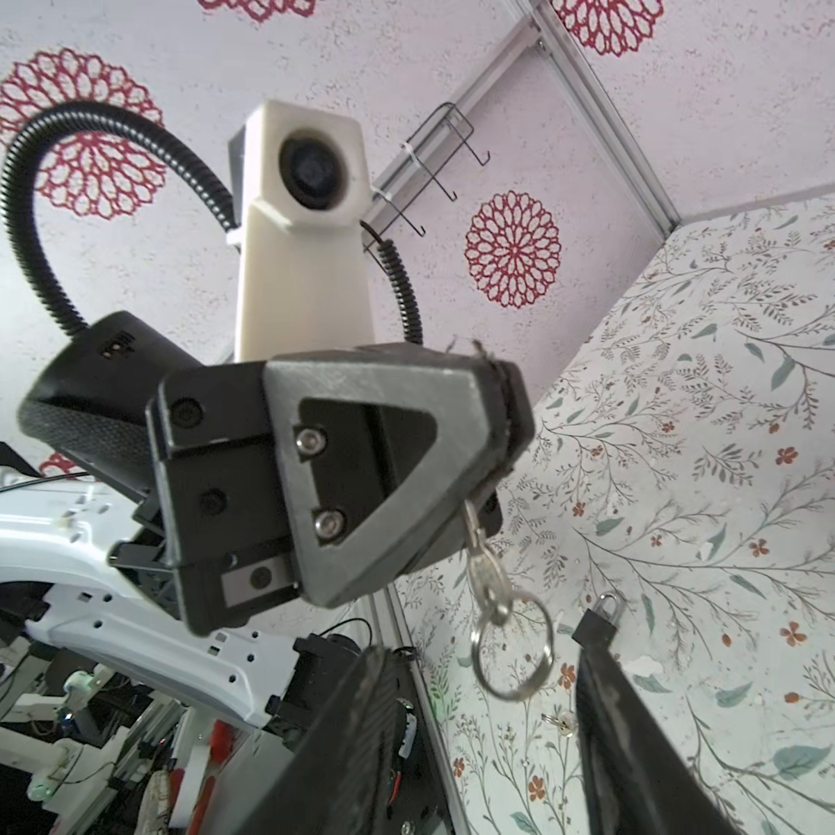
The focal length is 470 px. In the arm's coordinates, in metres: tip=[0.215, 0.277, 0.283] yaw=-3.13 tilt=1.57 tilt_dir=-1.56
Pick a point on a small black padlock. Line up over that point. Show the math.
Small black padlock: at (596, 627)
Going straight down, the gripper lands: below the image
Offset right in the image ≈ -0.097 m
Offset up in the image ≈ 0.210 m
Image right, in the arm's axes = (cos(yaw), sin(yaw)) = (cos(-3.13), sin(-3.13)) = (-1.000, -0.012)
Image up, in the arm's axes = (-sin(yaw), cos(yaw)) = (0.012, -1.000)
Move = offset right × image right + offset up × image up = -0.097 × (-1.000, -0.012) + 0.210 × (0.012, -1.000) = (0.100, -0.209) m
Goal = tip + move = (0.215, 0.277) + (0.100, -0.209) = (0.315, 0.068) m
Length of the move = √(0.100² + (-0.209)²) = 0.232 m
Already lined up (within 0.02 m)? 0.232 ≥ 0.02, so no
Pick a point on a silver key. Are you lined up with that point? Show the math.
Silver key: at (483, 571)
Going straight down, the gripper lands: below the image
Offset right in the image ≈ 0.009 m
Offset up in the image ≈ 0.013 m
Image right, in the arm's axes = (cos(yaw), sin(yaw)) = (cos(-3.13), sin(-3.13)) = (-1.000, -0.012)
Image up, in the arm's axes = (-sin(yaw), cos(yaw)) = (0.012, -1.000)
Move = offset right × image right + offset up × image up = 0.009 × (-1.000, -0.012) + 0.013 × (0.012, -1.000) = (-0.009, -0.013) m
Goal = tip + move = (0.215, 0.277) + (-0.009, -0.013) = (0.206, 0.264) m
Length of the move = √((-0.009)² + (-0.013)²) = 0.016 m
Lined up (within 0.02 m)? 0.016 < 0.02, so yes
